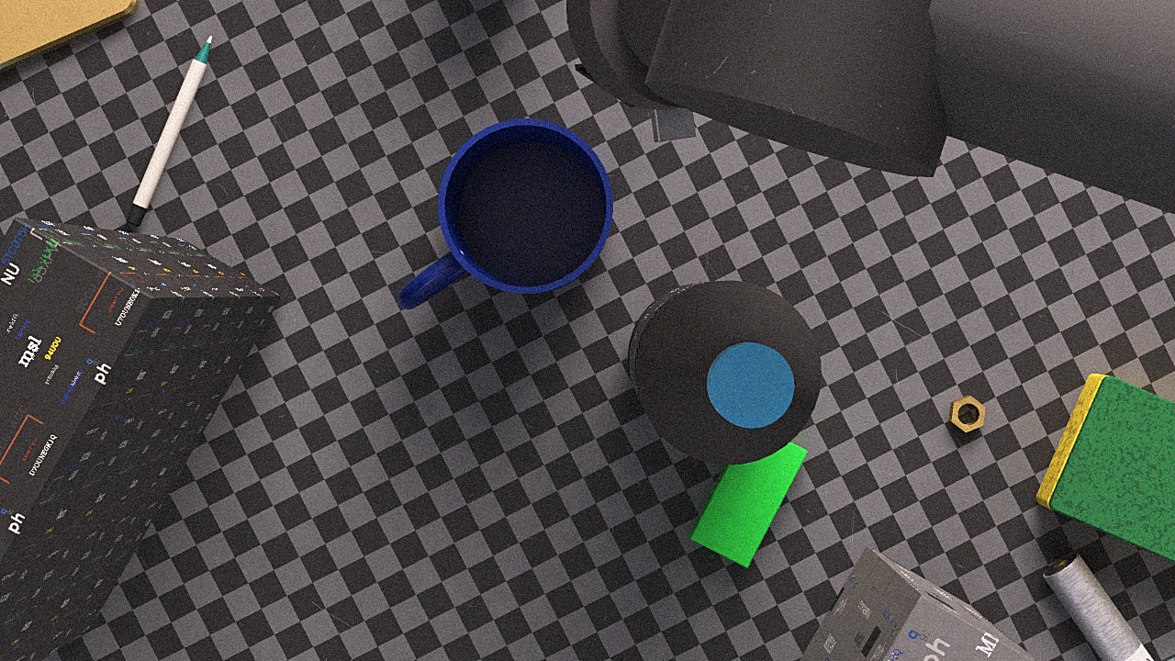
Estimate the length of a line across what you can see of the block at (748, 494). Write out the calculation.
True size: about 3.3 cm
Edge pixels: (718, 478), (777, 509)
Size in the image = sqrt((777 - 718)^2 + (509 - 478)^2) = 67 px
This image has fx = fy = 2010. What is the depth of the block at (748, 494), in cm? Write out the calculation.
Depth = focal length * true size / size in the image = 2010 * 3.3 / 67 = 99.0 cm
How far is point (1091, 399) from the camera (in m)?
0.99
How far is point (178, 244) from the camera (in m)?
0.97
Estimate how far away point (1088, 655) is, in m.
1.01
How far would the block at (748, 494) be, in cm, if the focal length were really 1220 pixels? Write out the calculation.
Depth = focal length * true size / size in the image = 1220 * 3.3 / 67 = 60.1 cm
